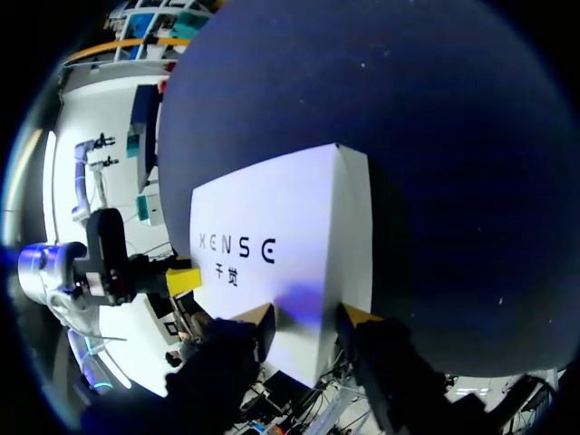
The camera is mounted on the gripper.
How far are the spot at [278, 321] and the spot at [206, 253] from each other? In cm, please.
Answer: 11.0 centimeters.
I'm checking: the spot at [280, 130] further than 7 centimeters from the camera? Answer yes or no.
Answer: Yes.
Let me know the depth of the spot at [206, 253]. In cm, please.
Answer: 17.4 centimeters.
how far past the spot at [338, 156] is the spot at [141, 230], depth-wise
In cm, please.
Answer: 197.1 centimeters.
